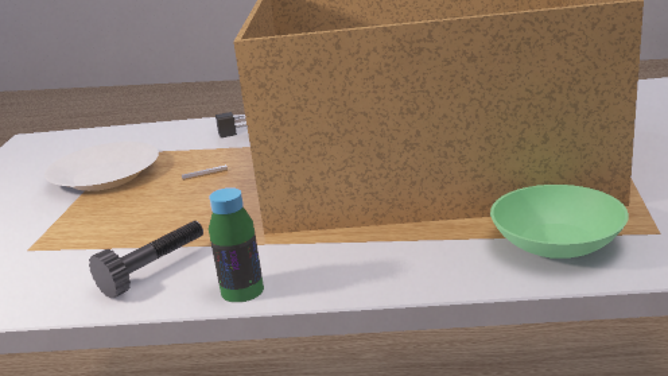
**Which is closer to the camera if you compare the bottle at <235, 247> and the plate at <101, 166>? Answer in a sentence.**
Of the bottle at <235, 247> and the plate at <101, 166>, nearest the camera position is the bottle.

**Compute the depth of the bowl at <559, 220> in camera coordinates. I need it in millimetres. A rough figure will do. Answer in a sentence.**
The z-distance from the camera to the bowl at <559, 220> is 809 millimetres.

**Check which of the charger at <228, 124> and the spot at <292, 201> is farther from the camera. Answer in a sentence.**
In terms of distance to the camera, between the charger at <228, 124> and the spot at <292, 201> the larger belongs to the charger at <228, 124>.

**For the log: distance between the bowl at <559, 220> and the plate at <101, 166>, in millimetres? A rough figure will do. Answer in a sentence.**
A straight line from the bowl at <559, 220> to the plate at <101, 166> would be 643 millimetres long.

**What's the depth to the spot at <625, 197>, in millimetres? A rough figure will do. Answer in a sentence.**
From the lens, the spot at <625, 197> is about 831 millimetres away.

